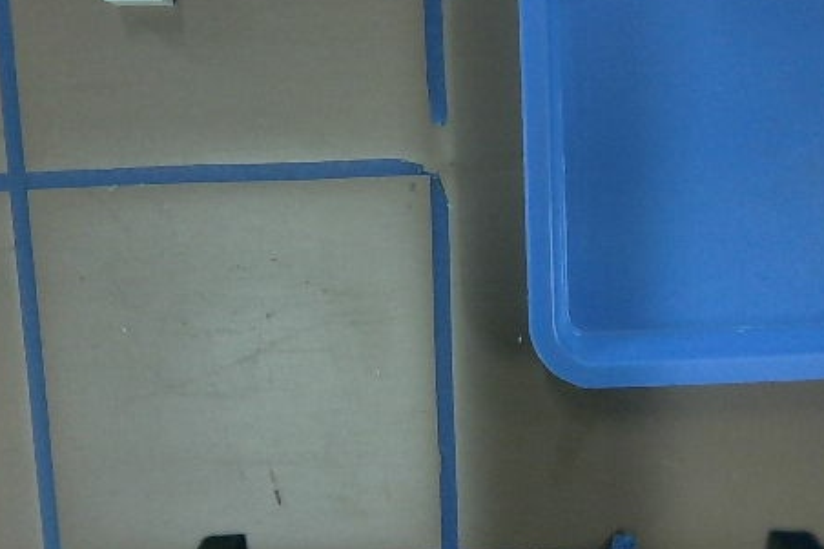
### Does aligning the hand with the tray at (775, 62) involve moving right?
Yes

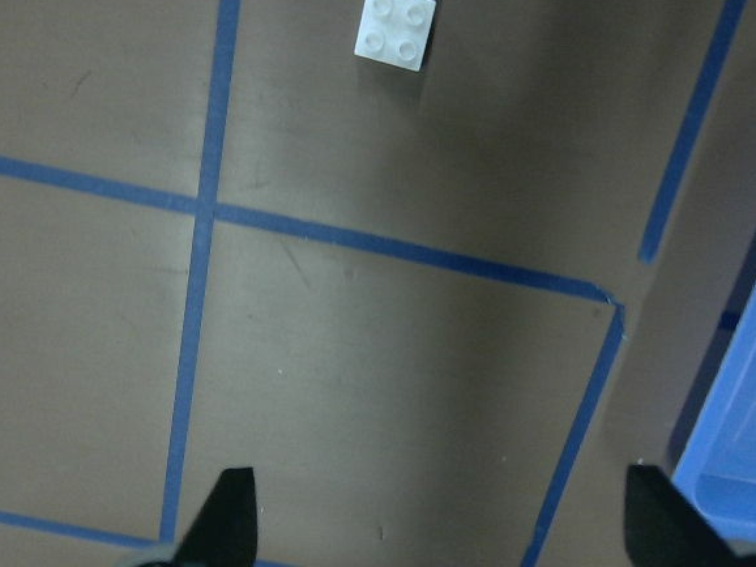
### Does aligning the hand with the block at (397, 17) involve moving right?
No

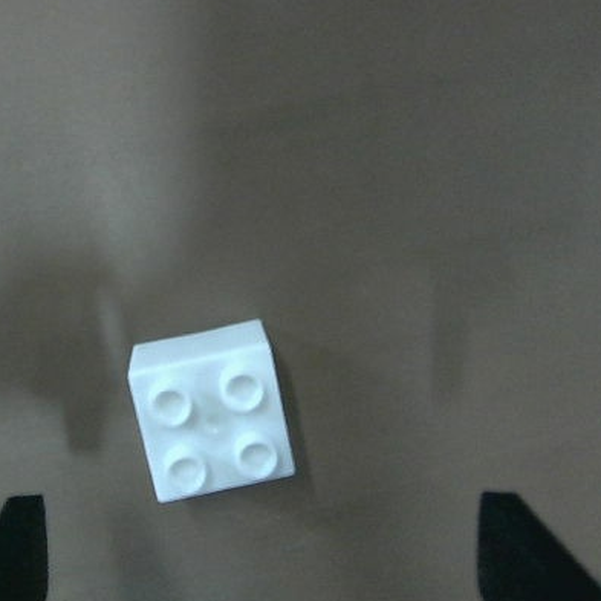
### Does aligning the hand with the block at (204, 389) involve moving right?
No

